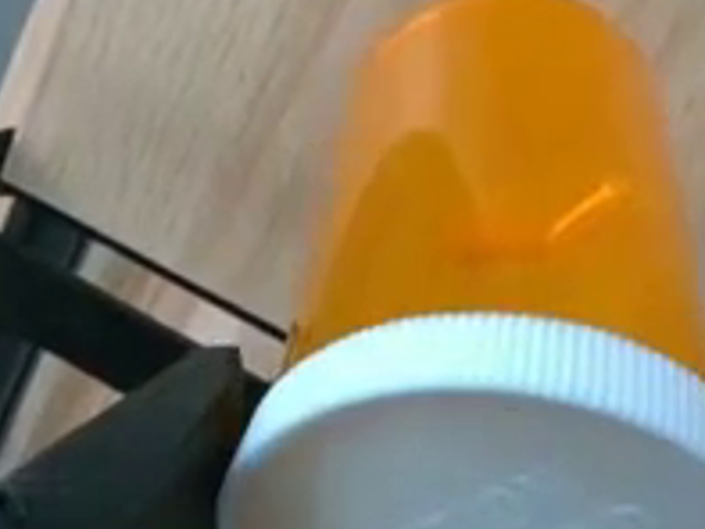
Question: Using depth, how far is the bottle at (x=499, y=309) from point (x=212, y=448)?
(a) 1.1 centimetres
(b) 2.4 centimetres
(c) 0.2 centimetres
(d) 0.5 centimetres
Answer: (b)

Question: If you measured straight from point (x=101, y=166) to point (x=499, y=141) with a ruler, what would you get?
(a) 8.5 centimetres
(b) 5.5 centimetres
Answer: (a)

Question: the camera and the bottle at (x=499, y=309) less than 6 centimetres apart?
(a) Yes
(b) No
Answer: (b)

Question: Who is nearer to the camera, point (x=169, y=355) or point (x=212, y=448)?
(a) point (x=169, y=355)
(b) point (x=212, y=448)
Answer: (b)

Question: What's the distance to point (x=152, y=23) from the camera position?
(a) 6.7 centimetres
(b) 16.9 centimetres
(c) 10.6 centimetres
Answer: (b)

